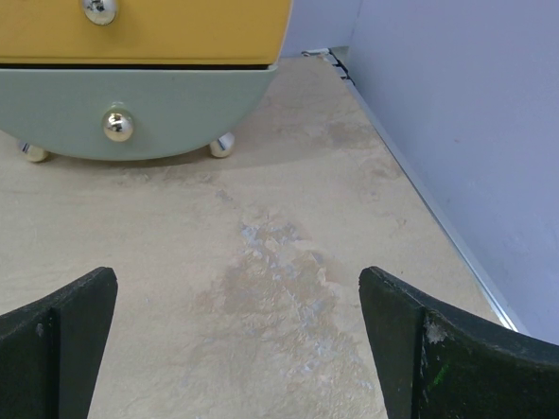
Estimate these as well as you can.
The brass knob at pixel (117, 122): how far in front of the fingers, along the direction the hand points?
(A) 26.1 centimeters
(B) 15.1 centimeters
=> B
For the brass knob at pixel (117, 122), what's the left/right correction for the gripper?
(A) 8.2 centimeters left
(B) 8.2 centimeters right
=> A
